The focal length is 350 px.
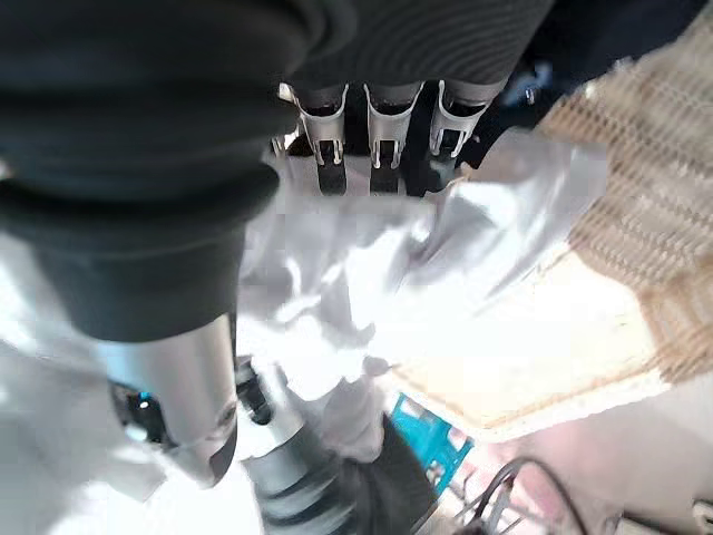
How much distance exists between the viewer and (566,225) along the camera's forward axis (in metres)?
0.13

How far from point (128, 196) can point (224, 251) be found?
1.7cm

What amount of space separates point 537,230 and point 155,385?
128 mm

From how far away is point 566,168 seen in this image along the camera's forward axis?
0.400 feet

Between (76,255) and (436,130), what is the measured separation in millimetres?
114

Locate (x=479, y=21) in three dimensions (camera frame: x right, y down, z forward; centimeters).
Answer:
(2.5, -4.7, 6.3)

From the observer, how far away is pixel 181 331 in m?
0.07

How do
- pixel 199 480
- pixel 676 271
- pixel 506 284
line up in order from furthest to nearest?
pixel 676 271 → pixel 506 284 → pixel 199 480

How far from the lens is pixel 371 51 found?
6.6 cm

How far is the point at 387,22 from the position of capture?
0.197 feet

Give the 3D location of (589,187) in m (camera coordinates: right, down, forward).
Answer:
(0.089, -0.034, 0.125)

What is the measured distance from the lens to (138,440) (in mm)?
82

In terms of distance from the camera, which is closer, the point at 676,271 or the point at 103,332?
the point at 103,332

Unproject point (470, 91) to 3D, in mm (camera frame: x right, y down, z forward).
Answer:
(37, -54, 99)

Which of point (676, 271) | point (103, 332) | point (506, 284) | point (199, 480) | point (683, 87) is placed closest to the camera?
point (103, 332)

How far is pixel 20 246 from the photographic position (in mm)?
95

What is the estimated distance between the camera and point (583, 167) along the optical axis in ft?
0.41

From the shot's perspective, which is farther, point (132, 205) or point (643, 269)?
point (643, 269)

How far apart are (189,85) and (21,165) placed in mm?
25

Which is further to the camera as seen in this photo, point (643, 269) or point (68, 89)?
point (643, 269)

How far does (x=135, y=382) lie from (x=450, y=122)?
0.380 ft

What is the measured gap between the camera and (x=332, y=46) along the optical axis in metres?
0.06
